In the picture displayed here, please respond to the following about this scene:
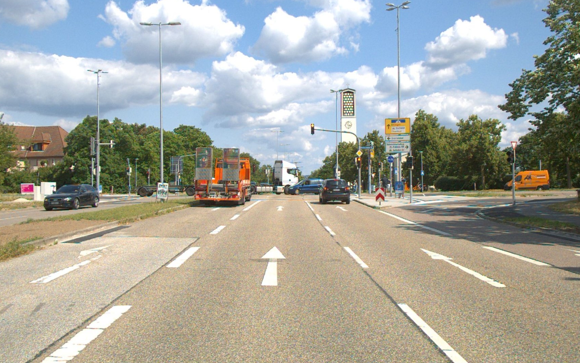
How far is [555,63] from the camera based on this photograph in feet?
75.7

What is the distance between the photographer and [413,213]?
26242mm

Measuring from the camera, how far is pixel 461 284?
8293 millimetres

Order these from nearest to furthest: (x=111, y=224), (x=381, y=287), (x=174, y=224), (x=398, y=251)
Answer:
(x=381, y=287) → (x=398, y=251) → (x=111, y=224) → (x=174, y=224)

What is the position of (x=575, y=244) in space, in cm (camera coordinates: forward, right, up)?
(1374, 720, -152)

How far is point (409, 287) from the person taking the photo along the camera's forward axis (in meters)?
8.10

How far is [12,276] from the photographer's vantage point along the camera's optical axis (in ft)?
28.5

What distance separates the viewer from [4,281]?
26.9 ft

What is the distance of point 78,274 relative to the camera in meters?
9.04

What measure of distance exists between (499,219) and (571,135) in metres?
5.29

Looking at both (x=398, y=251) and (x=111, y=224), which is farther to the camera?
(x=111, y=224)

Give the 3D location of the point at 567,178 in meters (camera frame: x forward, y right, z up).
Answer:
(69.05, 35.24, 0.33)

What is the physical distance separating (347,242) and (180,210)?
14.6 m

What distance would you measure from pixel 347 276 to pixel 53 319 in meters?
4.54

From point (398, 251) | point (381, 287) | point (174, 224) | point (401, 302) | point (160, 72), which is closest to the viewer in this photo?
point (401, 302)

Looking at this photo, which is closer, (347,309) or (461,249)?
(347,309)

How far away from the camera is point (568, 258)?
11.3m

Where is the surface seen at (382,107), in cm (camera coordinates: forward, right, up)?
(4245, 723, 550)

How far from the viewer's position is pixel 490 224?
19694mm

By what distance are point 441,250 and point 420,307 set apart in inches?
232

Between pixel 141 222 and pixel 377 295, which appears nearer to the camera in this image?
pixel 377 295

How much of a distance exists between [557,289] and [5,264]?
931cm

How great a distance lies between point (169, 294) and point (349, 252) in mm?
5419
